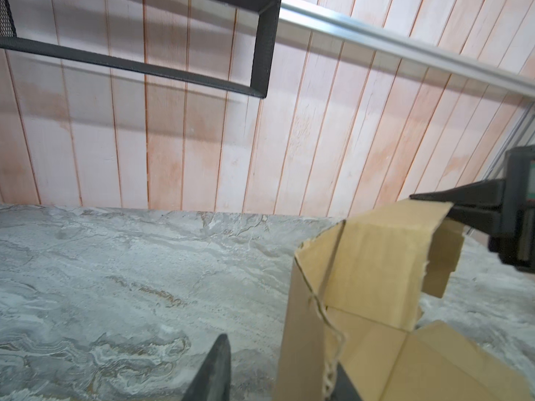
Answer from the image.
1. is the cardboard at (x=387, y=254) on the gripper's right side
Yep
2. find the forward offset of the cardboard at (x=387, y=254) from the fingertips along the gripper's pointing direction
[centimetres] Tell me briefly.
Approx. 4.2 cm.
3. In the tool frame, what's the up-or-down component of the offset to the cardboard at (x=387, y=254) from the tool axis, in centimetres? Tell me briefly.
You need 0.8 cm up.
